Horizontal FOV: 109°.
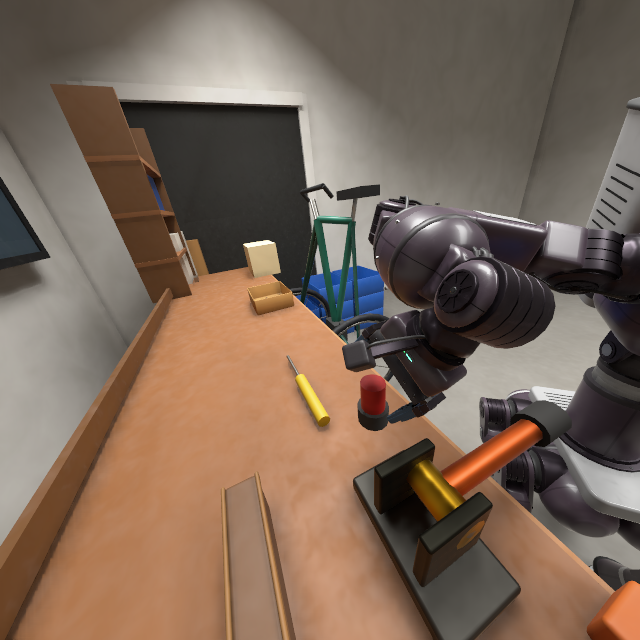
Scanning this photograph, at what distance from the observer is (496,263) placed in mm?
180

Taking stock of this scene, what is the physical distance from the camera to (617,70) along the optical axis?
3.01m

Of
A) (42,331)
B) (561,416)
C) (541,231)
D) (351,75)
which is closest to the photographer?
(561,416)

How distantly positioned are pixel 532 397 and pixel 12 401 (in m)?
2.51

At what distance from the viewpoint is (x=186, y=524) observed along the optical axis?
1.279ft

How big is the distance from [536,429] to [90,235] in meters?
3.15

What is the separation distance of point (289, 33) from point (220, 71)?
0.76m

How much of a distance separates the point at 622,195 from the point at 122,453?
1246 mm

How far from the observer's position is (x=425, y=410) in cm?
26.0

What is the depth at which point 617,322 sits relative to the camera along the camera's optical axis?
0.47 metres

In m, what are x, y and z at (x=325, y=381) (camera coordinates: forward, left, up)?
(0.670, -0.016, -0.182)

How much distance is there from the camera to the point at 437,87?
2.85m

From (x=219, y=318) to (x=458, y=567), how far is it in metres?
1.17

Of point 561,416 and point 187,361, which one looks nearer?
point 561,416

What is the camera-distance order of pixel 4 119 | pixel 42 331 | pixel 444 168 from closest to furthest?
1. pixel 42 331
2. pixel 4 119
3. pixel 444 168

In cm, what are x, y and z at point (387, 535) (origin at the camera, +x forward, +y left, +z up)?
(32.7, -9.7, -31.0)

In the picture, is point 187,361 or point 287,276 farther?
point 287,276

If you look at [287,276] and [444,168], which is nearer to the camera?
[287,276]

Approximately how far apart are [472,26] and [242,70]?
9.604 feet

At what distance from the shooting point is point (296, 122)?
238.0cm

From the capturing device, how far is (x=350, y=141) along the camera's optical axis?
267.8 centimetres

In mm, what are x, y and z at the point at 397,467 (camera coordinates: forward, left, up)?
(314, -107, -204)

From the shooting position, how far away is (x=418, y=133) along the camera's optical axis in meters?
2.97
